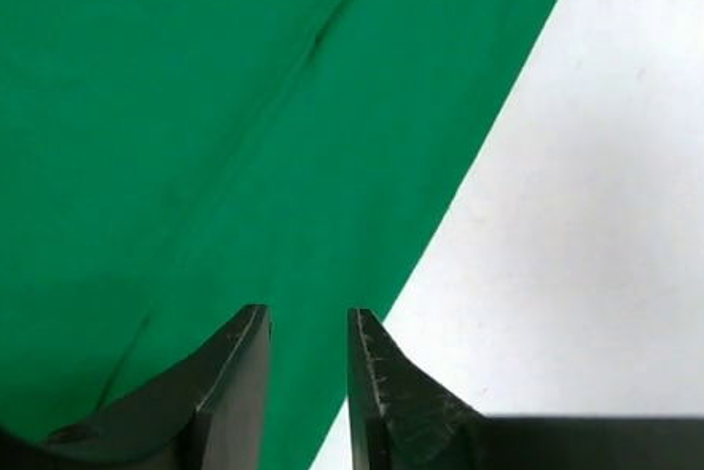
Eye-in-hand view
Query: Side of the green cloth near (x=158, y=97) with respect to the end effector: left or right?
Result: Left
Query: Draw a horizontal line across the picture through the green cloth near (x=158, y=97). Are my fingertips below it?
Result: Yes
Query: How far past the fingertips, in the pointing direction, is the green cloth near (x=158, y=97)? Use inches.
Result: 3.9 inches
